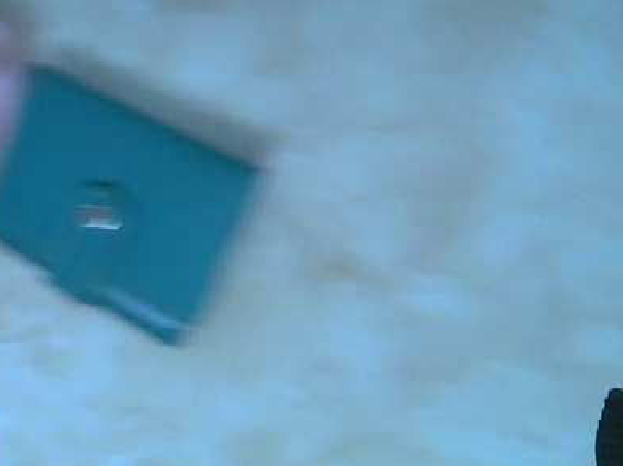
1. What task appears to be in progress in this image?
The task is not clear from this image, although it may involve handling a flat teal object.
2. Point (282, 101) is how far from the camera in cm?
25.1 cm
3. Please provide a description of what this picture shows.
The picture shows a blurred, flat, roughly square teal object with a small shiny oval feature over a pale, mottled surface, with a blurred pink shape at the left edge and part of a dark, ribbed object at the lower right edge.
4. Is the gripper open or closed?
Cannot be determined from this view
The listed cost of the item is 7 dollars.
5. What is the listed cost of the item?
The listed cost of the item is 7 dollars.
